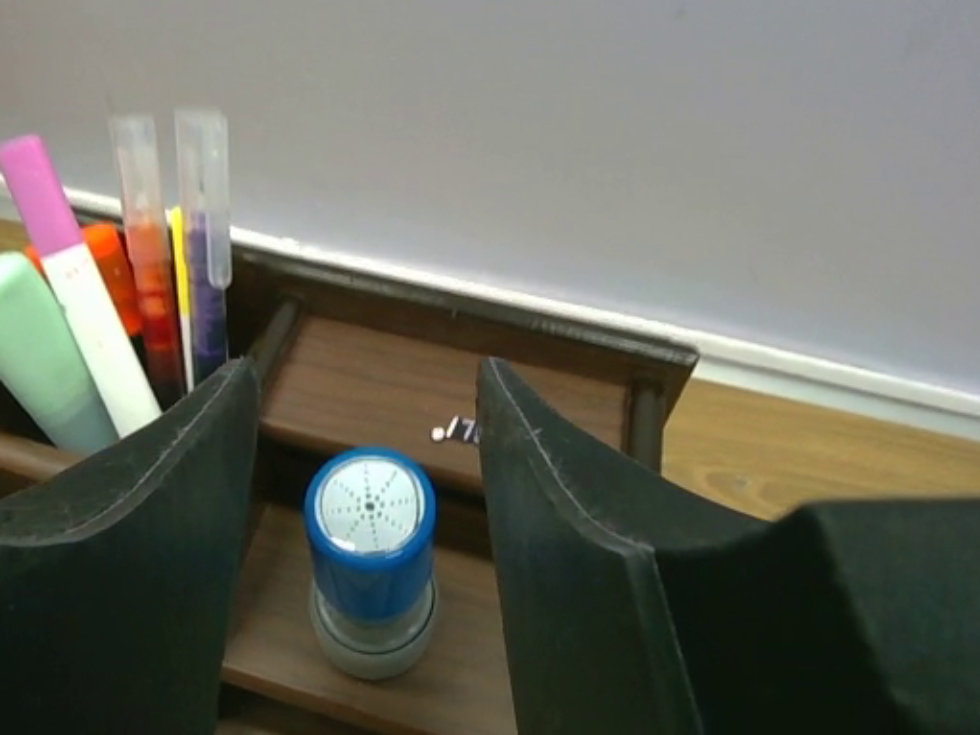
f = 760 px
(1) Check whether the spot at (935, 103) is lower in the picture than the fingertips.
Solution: No.
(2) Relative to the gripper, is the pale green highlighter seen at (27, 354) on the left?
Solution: Yes.
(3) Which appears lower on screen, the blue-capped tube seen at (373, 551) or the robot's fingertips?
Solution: The blue-capped tube seen at (373, 551).
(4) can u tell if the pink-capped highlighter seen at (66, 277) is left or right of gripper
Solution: Left.
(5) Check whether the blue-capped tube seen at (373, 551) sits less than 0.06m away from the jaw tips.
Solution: Yes.
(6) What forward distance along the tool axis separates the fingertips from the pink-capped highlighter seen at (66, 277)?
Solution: 4.6cm.
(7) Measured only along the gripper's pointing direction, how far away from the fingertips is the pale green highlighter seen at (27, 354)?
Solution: 3.0cm.
